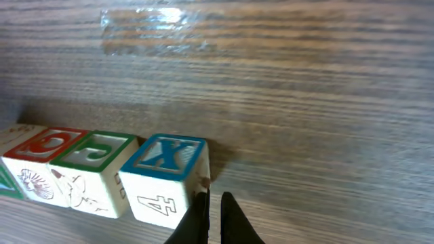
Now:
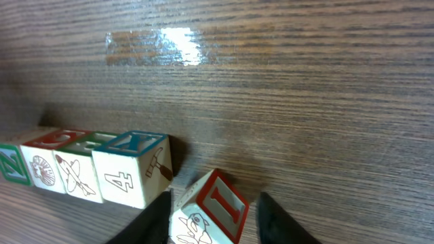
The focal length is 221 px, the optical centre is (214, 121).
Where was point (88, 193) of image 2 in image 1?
[98, 209]
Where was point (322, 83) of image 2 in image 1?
[393, 88]
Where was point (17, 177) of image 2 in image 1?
[4, 189]
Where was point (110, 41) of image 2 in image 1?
[107, 22]
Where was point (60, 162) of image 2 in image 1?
[58, 177]
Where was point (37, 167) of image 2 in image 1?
[28, 180]
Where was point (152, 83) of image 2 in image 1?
[167, 79]
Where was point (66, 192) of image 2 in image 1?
[69, 206]
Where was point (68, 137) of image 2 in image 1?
[61, 141]
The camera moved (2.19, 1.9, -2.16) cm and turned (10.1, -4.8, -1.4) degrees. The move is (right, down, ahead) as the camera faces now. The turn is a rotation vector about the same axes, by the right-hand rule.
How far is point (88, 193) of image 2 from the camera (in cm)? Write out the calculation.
Same point in image 1: (98, 209)
Lens distortion: small
Corrected for the turn = (98, 209) rotated by (-10.1, 4.8, 1.4) degrees = (109, 250)
Parallax in y = 250 − 193 = 57 px
Pixels from centre = 250 − 121 = 129 px
Depth = (focal length × move down − pixels from centre × move ahead) ÷ parallax = (221 × 1.9 − 129 × (-2.16)) ÷ 57 = (419.9 − (-278.64)) ÷ 57 = 698.54 ÷ 57 = 12.3 cm
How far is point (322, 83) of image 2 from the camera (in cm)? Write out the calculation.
Same point in image 1: (393, 88)
Lens distortion: small
Corrected for the turn = (393, 88) rotated by (-10.1, 4.8, 1.4) degrees = (424, 131)
Parallax in x = 424 − 322 = 102 px
Pixels from centre = 424 − 214 = 210 px
Depth = (focal length × move right − pixels from centre × move ahead) ÷ parallax = (221 × 2.19 − 210 × (-2.16)) ÷ 102 = (483.99 − (-453.6)) ÷ 102 = 937.59 ÷ 102 = 9.2 cm
